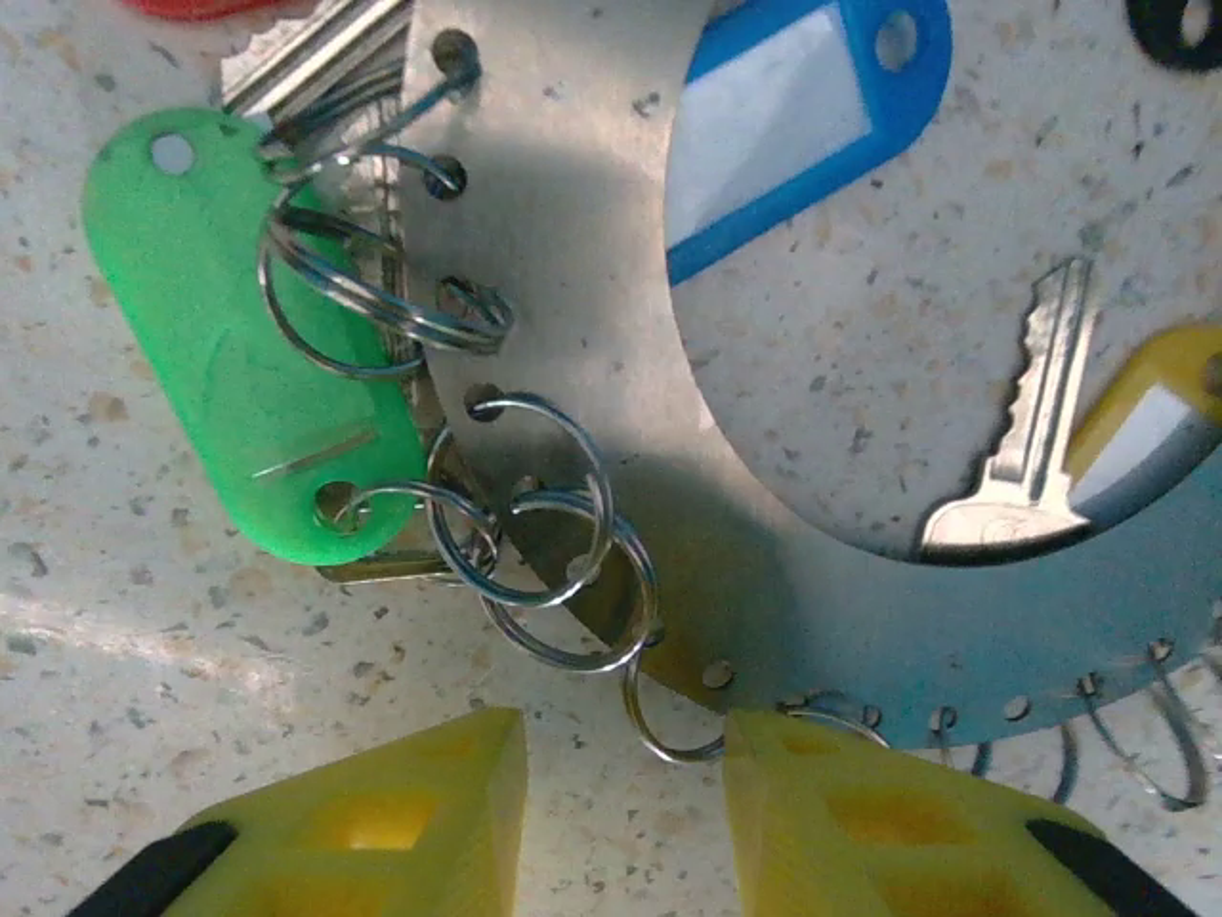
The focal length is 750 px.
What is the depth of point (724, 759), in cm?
9.3
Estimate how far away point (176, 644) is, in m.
0.088
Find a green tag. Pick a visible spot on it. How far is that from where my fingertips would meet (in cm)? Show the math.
Where the fingertips would meet: pixel (625, 744), depth ≈ 9.3 cm
Green tag: pixel (281, 428), depth ≈ 7.5 cm
Ahead = object depth − fingertip depth = 7.5 − 9.3 = -1.8 cm
Right of the fingertips ≈ -3.5 cm
Down from the fingertips ≈ -3.8 cm
Total distance = √(ahead² + right² + down²) = √((-1.8)² + (-3.5)² + (-3.8)²) = 5.5 cm
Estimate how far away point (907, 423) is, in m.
0.099
